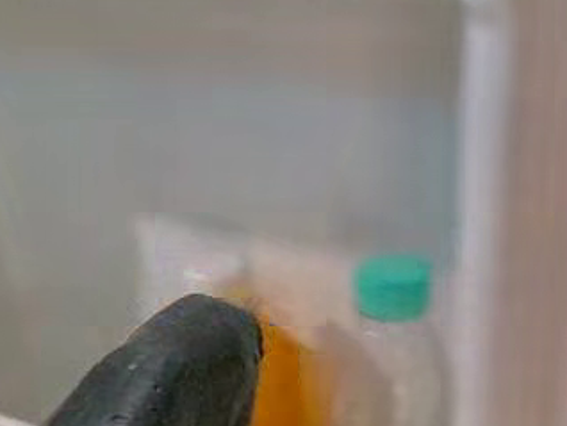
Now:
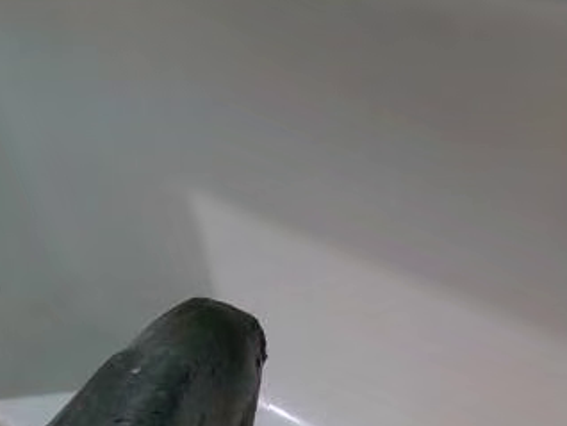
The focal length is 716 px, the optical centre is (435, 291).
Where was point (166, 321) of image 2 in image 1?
on the gripper
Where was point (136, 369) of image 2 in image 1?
on the gripper
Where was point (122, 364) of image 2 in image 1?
on the gripper
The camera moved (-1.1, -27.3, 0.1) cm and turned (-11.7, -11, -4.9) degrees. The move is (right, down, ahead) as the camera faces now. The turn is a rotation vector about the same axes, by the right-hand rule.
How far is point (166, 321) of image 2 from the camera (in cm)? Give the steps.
Match in image 1: it moves with the camera, so can't triangulate
Depth by eye ≈ 8.4 cm
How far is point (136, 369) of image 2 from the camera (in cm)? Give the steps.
Match in image 1: it moves with the camera, so can't triangulate
Depth by eye ≈ 7.2 cm
